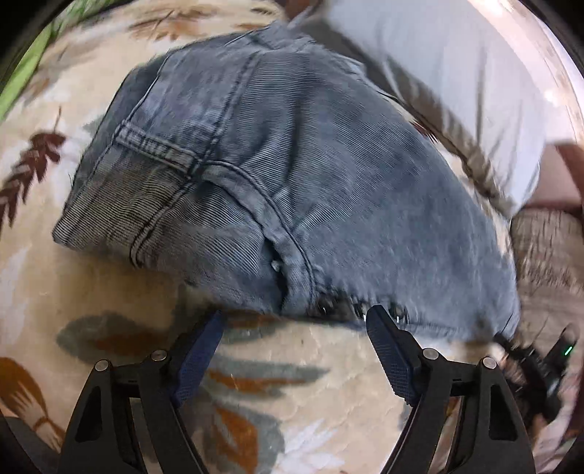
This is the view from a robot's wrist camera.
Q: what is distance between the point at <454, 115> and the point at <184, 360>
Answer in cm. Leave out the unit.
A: 39.6
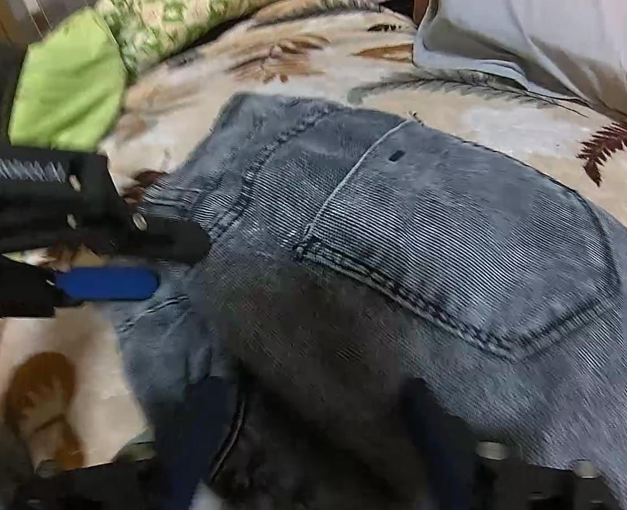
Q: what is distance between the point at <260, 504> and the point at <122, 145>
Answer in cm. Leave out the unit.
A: 33.8
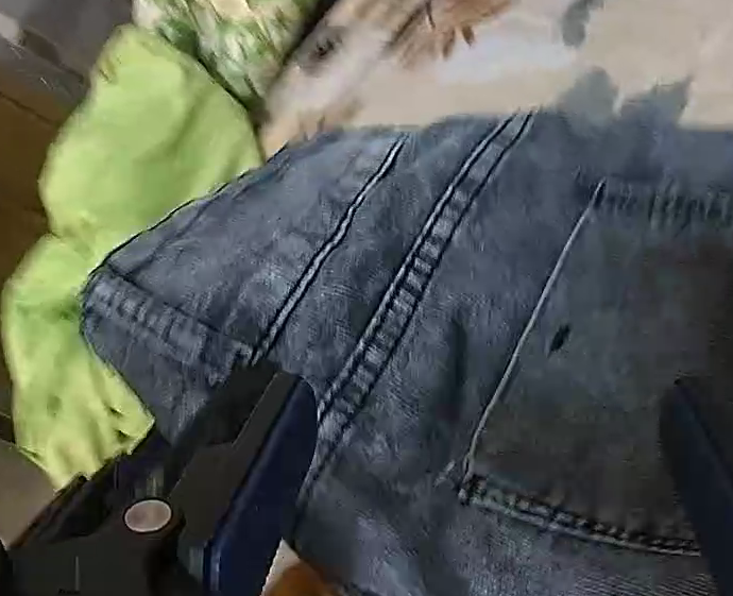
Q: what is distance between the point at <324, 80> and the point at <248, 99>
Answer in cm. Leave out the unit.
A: 12.0
